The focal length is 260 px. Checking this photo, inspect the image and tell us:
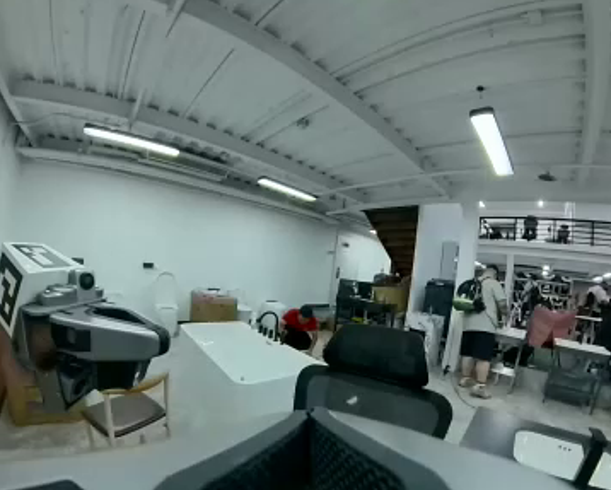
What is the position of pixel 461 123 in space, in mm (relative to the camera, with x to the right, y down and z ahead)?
(1545, -1270, 2298)

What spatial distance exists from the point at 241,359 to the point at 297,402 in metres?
1.066

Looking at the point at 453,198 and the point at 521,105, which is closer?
the point at 521,105

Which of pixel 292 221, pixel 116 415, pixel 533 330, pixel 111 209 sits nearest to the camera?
pixel 116 415

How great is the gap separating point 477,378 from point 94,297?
371.8 cm

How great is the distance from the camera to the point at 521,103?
172.0 centimetres

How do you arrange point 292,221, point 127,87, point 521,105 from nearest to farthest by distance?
1. point 521,105
2. point 127,87
3. point 292,221

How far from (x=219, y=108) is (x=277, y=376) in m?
2.744

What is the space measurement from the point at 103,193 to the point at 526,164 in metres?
5.937

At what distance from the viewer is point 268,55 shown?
1658mm

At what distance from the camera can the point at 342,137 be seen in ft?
10.129

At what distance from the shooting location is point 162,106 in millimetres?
2616

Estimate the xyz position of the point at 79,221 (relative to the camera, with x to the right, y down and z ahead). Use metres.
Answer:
(-3.434, -0.475, 3.280)

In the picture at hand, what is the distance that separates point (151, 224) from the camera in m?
3.989

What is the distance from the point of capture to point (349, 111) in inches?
88.03

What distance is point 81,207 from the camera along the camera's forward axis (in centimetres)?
329.0

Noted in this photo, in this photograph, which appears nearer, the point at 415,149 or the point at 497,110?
the point at 497,110

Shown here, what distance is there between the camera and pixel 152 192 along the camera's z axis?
157.49 inches

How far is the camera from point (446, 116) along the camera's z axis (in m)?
2.265

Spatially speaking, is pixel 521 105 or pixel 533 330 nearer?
pixel 521 105

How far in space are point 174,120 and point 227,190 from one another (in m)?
1.820

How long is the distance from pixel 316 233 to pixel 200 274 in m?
2.845

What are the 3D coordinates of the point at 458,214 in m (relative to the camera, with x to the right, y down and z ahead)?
(3.279, -0.741, 5.120)
